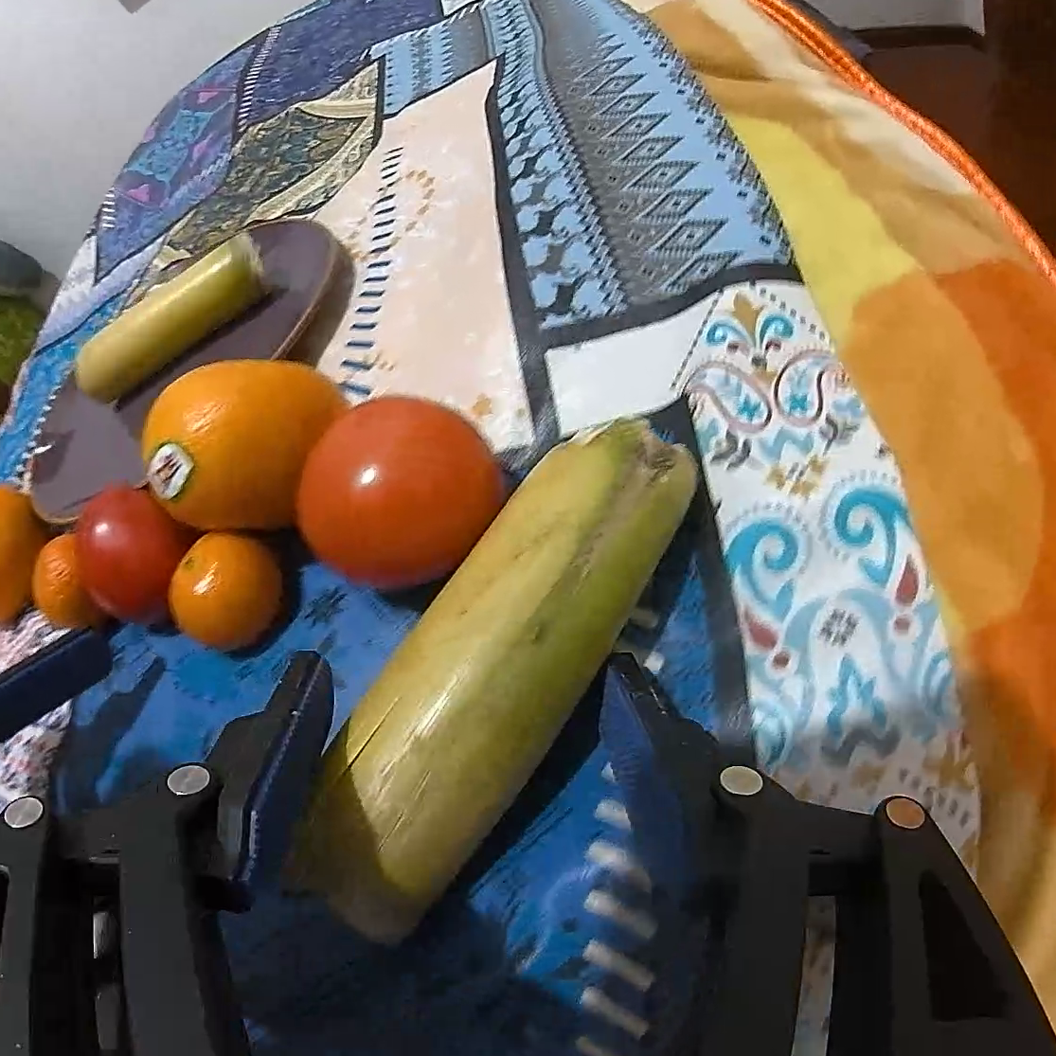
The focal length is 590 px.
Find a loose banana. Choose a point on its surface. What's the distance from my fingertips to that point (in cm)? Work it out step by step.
Where the fingertips would meet: pixel (465, 688), depth ≈ 12.9 cm
Loose banana: pixel (504, 655), depth ≈ 9.8 cm
Forward = object depth - fingertip depth = 9.8 - 12.9 = -3.1 cm
Right of the fingertips ≈ 0.6 cm
Down from the fingertips ≈ -1.5 cm
Distance = √(forward² + right² + down²) = √((-3.1)² + 0.6² + (-1.5)²) = 3.5 cm
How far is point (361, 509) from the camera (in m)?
0.124
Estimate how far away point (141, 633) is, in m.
0.181
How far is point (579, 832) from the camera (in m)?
0.101
